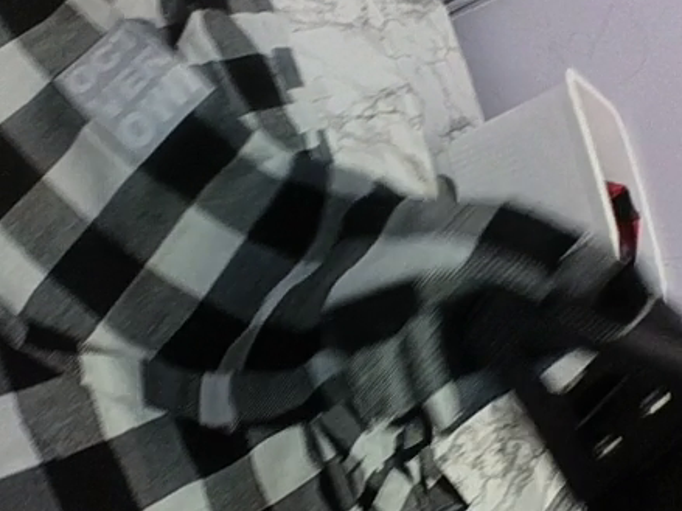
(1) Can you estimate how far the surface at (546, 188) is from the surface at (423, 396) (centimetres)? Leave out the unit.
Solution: 34.3
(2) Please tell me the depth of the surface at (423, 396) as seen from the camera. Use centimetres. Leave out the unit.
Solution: 15.8
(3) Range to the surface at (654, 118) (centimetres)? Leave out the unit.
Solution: 59.0
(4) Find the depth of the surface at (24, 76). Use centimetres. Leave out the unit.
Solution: 22.5
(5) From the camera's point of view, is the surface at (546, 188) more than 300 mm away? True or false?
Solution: true
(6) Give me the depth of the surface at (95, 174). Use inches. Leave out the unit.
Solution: 9.5
